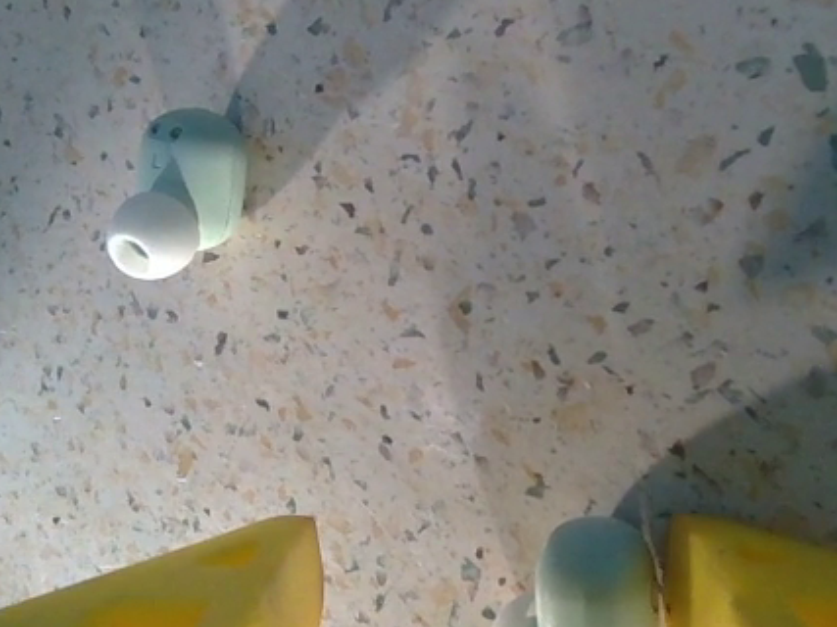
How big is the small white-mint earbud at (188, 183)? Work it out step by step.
Actual size ≈ 2.6 cm
Endpoints: (153, 278), (215, 113)
Apparent size = √((215 - 153)² + (278 - 113)²) = 176 px
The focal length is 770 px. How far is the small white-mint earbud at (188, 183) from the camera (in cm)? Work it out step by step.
Distance from the camera = focal length × actual size / apparent size = 770 × 2.6 / 176 = 11.4 cm
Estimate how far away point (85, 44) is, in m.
0.137
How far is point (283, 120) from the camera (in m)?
0.116
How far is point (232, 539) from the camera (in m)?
0.083
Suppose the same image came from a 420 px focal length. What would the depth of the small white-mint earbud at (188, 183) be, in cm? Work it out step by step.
Distance from the camera = focal length × actual size / apparent size = 420 × 2.6 / 176 = 6.2 cm
